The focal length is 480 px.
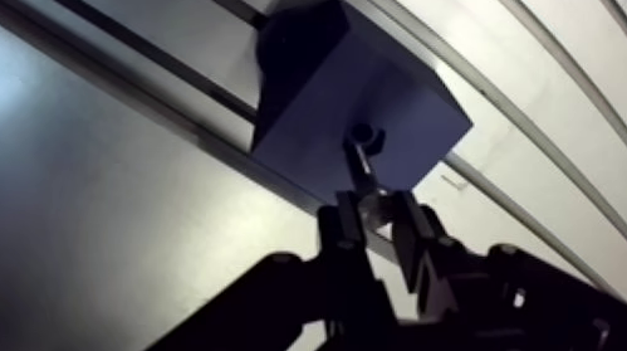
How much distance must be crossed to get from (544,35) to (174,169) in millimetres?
244

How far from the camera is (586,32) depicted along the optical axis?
0.258 m

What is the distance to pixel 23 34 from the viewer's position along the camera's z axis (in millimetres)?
237

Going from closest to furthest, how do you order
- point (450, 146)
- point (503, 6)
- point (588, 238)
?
point (450, 146) < point (503, 6) < point (588, 238)

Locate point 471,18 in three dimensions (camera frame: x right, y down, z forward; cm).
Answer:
(9.1, -8.9, 25.4)

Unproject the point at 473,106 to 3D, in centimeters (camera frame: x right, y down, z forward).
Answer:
(9.8, -4.2, 28.4)

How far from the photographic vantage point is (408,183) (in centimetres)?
22.7

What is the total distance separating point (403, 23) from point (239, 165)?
0.130 metres

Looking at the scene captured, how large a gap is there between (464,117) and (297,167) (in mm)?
80

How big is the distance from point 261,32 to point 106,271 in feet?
0.706

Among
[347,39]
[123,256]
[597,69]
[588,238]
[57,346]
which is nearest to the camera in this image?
[347,39]

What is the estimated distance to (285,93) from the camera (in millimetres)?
217

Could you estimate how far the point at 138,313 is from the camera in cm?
36.0

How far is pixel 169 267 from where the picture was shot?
0.333 metres

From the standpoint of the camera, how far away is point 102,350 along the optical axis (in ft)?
1.269

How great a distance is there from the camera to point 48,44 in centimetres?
24.5

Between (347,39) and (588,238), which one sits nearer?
(347,39)

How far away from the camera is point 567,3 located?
248 mm

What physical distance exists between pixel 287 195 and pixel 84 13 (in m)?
0.168

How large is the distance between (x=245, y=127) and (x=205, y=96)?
0.031 m

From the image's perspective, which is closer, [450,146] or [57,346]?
[450,146]

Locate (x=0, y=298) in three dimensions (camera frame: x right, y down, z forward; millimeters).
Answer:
(-276, 112, 353)
